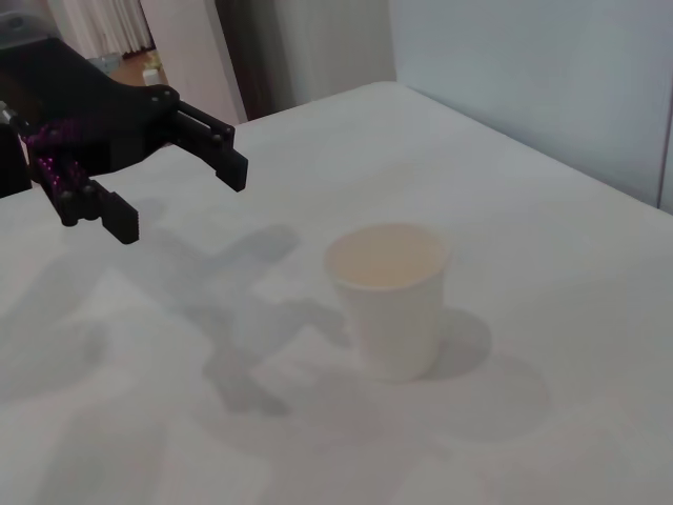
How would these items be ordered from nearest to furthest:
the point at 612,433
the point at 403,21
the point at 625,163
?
the point at 612,433
the point at 625,163
the point at 403,21

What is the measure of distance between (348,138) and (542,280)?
33.3cm

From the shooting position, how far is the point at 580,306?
0.44 metres

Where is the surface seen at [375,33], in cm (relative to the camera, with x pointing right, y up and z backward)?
(5.8, 39.9, -115.4)

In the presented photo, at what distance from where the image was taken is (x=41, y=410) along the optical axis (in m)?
0.42

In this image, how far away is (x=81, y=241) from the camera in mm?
608

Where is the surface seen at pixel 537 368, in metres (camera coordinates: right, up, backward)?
(0.120, -0.070, -0.395)

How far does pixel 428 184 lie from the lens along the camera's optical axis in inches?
23.94

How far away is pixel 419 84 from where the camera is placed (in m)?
0.80

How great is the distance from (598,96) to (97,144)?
1.337ft

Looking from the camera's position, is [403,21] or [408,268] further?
[403,21]

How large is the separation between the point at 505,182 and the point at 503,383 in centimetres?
25.4

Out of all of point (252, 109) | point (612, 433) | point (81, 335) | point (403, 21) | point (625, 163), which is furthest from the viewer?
point (252, 109)

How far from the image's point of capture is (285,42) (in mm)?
1588

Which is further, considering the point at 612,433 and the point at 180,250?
the point at 180,250

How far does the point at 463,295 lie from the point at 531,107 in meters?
0.25

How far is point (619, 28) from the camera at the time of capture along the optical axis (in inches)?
19.48

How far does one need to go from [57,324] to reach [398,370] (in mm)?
280

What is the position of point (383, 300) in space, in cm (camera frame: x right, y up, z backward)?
(2.2, -2.5, -35.3)

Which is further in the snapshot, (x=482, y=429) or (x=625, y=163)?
(x=625, y=163)

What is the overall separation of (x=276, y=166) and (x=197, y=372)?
0.31m

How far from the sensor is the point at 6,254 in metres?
0.61

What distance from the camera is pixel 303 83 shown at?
1.58 metres
